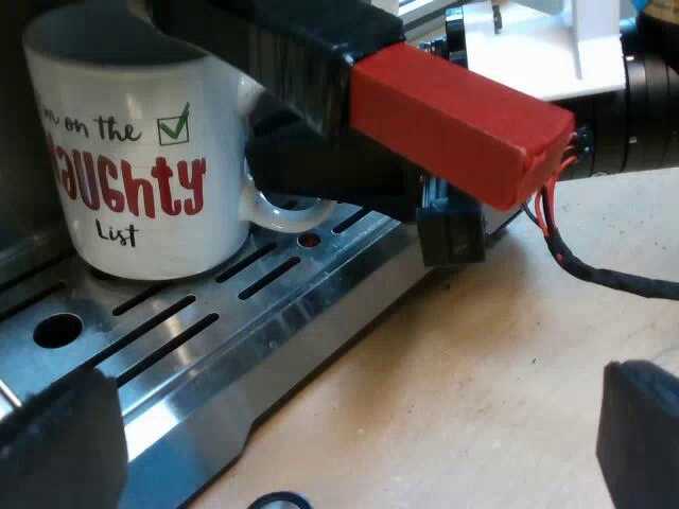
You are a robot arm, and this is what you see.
What's the straight distance from the wooden table near (477, 361) over to the white mug near (138, 180)?
a) 101 millimeters
b) 189 millimeters
c) 352 millimeters

b)

From the camera's point of view, which is nearer: the surface at (589, 329) or the white mug near (138, 180)?
a) the surface at (589, 329)
b) the white mug near (138, 180)

b)

At what distance from the camera does the wooden table near (477, 361) appear?
a) 331 millimeters
b) 542 millimeters

a)

For this photo, is the surface at (425, 91) or the surface at (605, 361) closer to the camera?
a) the surface at (425, 91)
b) the surface at (605, 361)

a)

whether the surface at (214, 258) is farther from the viewer than the surface at (521, 221)
a) Yes
b) No

b)

How far into the scene is the surface at (569, 65), counting from the camera?
a) 226 millimeters
b) 1026 millimeters
c) 482 millimeters

a)

Let me check the distance from the surface at (425, 91) to the surface at (589, 329).
a) 143 millimeters
b) 250 millimeters

b)

What's the z-distance of the surface at (638, 117) from the camera?
a) 160 millimeters
b) 232 millimeters

b)

